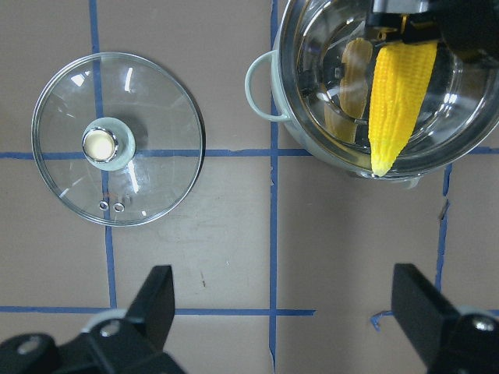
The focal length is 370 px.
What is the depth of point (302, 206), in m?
0.514
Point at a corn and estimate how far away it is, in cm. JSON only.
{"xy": [404, 66], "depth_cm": 29.1}
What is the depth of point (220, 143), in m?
0.503
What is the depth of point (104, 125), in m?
0.457
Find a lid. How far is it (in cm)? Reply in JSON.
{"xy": [118, 130], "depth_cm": 45.9}
